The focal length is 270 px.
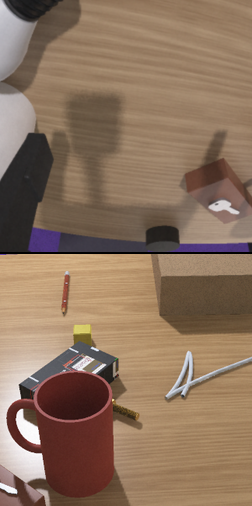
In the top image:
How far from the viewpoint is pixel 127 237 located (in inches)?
14.06

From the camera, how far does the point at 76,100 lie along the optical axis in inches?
7.29

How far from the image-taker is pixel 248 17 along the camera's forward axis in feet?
0.442

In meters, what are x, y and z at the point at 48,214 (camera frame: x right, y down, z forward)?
(-0.098, 0.112, 0.318)

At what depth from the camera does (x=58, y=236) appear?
2.228 meters

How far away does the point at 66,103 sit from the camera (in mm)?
188

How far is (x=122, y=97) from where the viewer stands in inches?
7.16

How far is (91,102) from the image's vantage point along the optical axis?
0.186 m

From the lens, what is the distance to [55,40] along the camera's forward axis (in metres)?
0.153

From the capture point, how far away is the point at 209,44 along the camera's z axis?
150 millimetres
